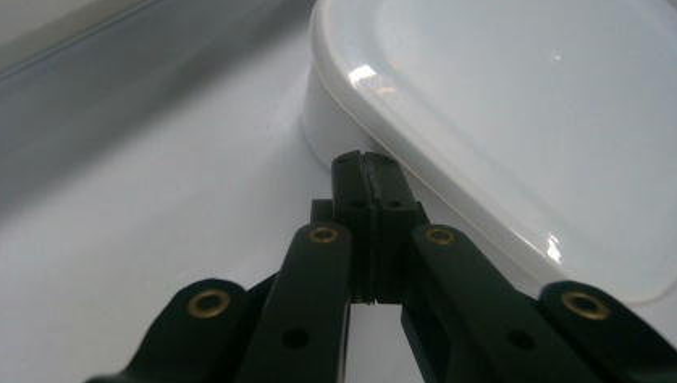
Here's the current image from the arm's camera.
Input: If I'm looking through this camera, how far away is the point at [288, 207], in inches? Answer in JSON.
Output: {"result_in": 5.5}
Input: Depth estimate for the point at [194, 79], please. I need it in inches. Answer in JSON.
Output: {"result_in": 5.7}
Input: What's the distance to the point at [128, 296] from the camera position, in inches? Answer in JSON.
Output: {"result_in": 4.7}
